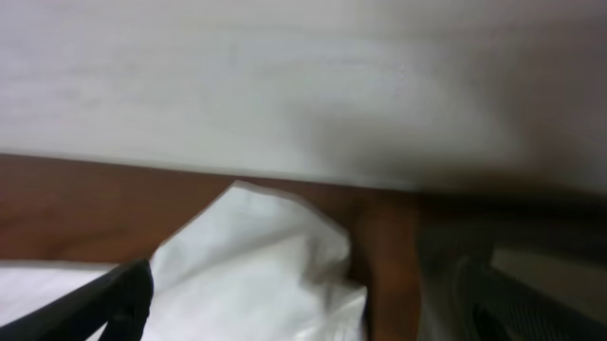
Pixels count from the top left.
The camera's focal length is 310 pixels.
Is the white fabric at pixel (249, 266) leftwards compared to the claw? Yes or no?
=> yes
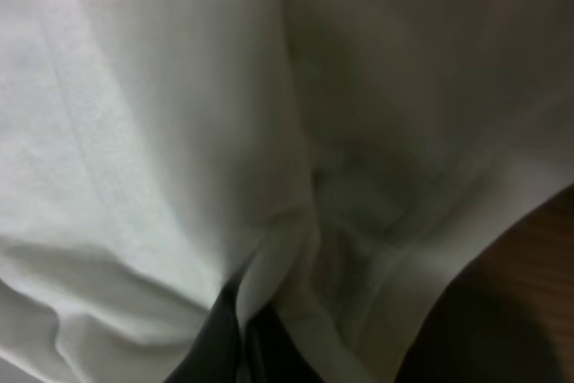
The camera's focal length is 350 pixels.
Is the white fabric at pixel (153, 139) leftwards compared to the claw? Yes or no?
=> yes
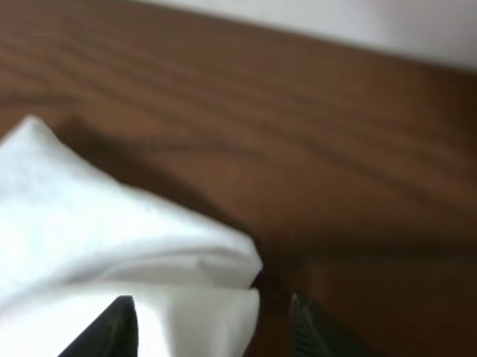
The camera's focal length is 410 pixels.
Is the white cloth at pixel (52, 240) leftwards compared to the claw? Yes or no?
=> yes
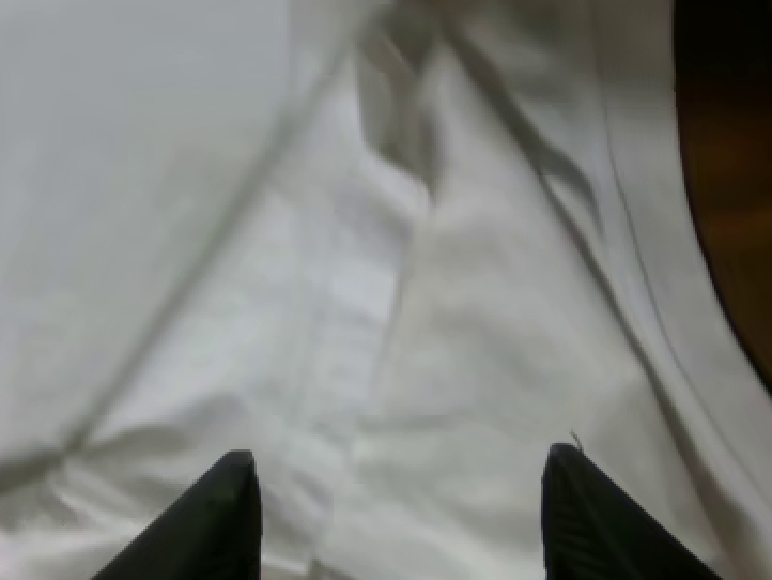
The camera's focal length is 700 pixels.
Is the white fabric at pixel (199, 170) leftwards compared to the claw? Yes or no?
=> yes
